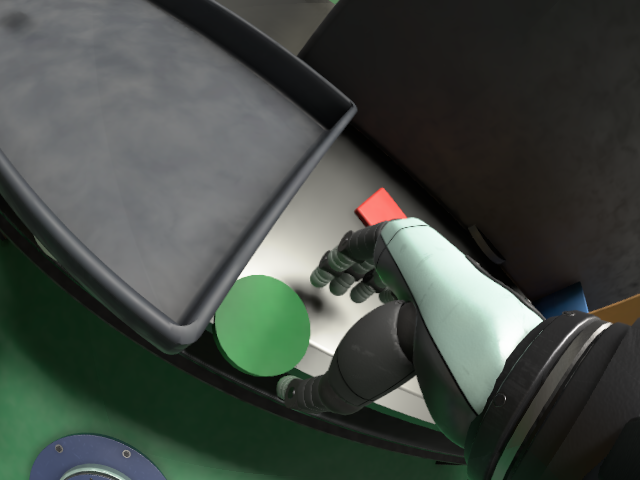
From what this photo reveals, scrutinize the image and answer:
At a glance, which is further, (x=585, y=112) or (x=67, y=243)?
(x=585, y=112)

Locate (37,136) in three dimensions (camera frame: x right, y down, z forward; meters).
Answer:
(-0.204, -0.075, 0.141)

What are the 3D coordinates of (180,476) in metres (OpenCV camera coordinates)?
(-0.442, 0.749, 0.676)

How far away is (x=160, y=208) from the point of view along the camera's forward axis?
184 mm

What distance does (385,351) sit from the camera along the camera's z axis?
0.303 feet

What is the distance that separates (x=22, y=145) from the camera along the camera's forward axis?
0.430 ft

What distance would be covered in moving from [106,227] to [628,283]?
2.761ft

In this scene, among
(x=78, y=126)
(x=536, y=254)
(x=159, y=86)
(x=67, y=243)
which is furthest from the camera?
(x=536, y=254)

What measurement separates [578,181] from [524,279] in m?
0.24

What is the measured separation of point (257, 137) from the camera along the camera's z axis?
26.8 cm

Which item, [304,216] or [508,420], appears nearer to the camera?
[508,420]

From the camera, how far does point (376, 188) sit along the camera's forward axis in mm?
359

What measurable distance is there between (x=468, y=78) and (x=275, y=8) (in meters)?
0.43

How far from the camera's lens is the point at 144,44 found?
236 mm

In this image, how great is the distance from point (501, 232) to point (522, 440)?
475 mm

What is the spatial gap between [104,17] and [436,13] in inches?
14.91

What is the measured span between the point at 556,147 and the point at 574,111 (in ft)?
0.19

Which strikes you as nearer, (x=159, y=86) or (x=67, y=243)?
(x=67, y=243)

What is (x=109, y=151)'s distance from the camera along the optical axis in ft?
0.57

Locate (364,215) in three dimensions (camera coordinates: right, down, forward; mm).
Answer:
(46, -25, 306)

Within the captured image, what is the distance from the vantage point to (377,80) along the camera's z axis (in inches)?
13.04

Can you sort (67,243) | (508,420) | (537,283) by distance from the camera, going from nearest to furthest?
(508,420)
(67,243)
(537,283)

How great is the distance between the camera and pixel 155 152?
198 millimetres
